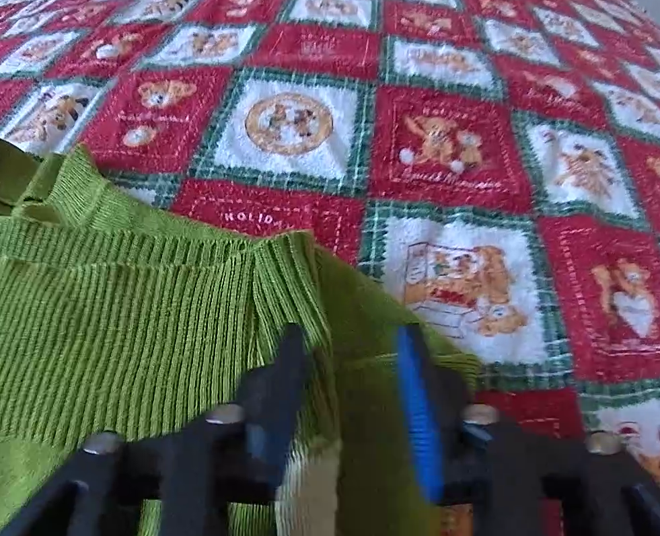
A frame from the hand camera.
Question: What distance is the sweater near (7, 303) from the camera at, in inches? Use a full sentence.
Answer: Along the camera's viewing axis, the sweater near (7, 303) is 5.4 in out.

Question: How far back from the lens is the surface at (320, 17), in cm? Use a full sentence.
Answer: Along the camera's viewing axis, the surface at (320, 17) is 31.0 cm out.

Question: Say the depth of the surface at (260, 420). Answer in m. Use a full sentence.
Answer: In camera coordinates, the surface at (260, 420) has a depth of 0.079 m.

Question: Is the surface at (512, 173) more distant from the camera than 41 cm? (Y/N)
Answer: N

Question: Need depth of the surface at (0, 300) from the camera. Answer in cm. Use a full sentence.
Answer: Seen from the camera, the surface at (0, 300) lies at a depth of 13.9 cm.

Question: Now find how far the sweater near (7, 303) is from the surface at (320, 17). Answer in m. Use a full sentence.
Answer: The sweater near (7, 303) lies at a distance from the surface at (320, 17) of about 0.318 m.

